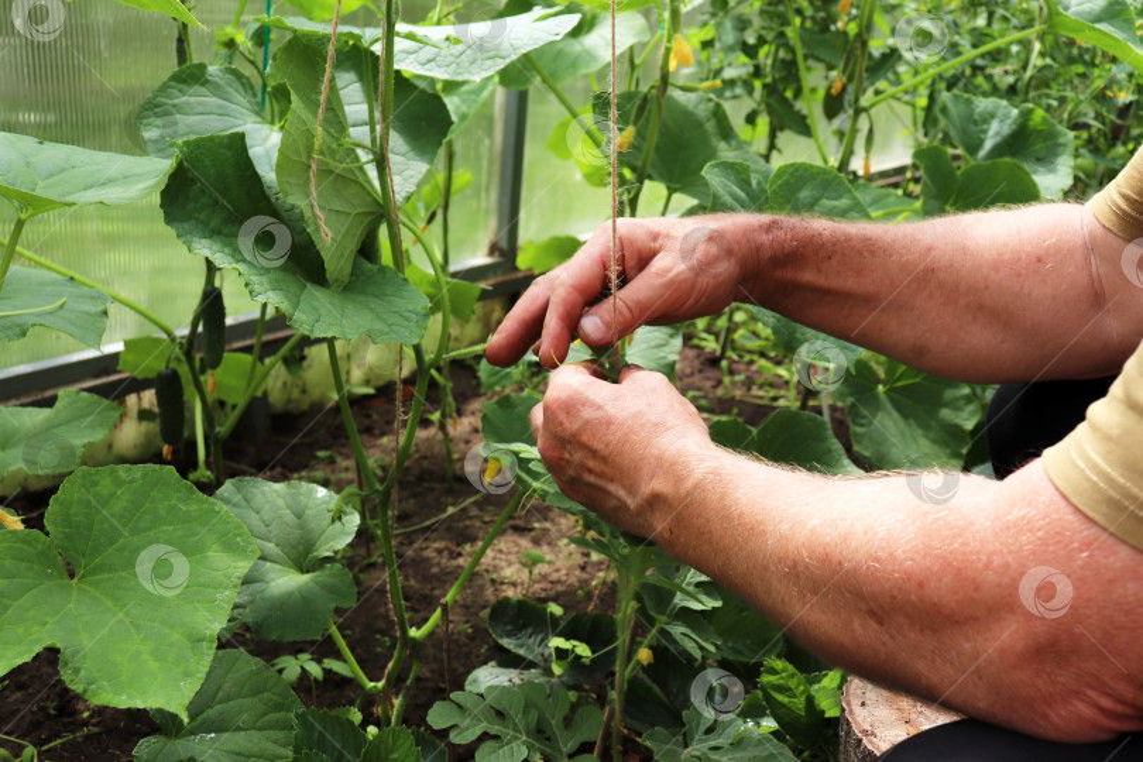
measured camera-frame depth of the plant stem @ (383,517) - 1.20 meters
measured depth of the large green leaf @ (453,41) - 1.15 meters
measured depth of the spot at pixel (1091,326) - 1.29 meters
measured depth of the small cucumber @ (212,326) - 1.32 meters
